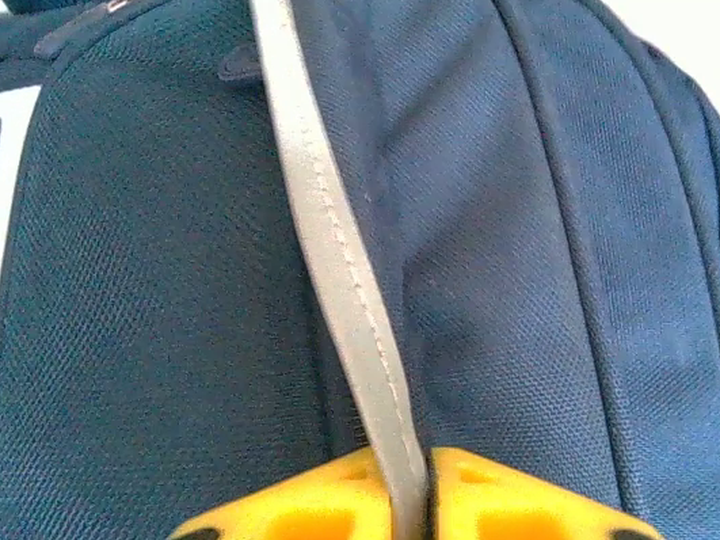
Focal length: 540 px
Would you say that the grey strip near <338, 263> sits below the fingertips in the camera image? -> no
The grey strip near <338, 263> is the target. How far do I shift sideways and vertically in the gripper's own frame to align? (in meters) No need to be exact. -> 0.01 left, 0.04 up
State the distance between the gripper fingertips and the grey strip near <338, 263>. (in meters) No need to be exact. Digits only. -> 0.04
